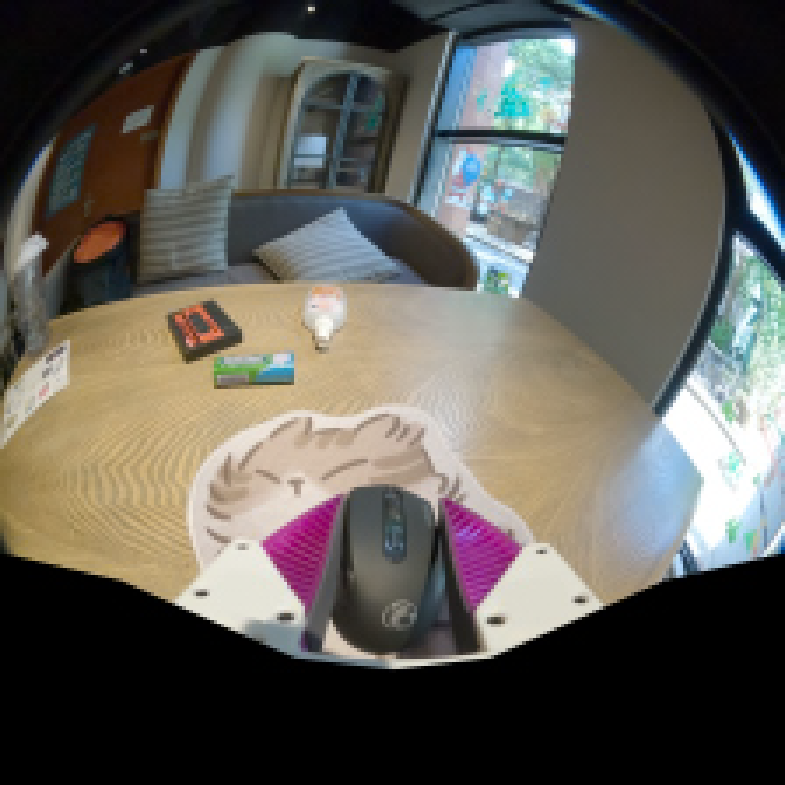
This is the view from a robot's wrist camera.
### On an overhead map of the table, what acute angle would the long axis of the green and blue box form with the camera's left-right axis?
18 degrees

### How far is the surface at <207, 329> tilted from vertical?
89 degrees

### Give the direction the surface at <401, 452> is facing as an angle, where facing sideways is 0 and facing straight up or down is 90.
89 degrees

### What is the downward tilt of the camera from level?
39 degrees

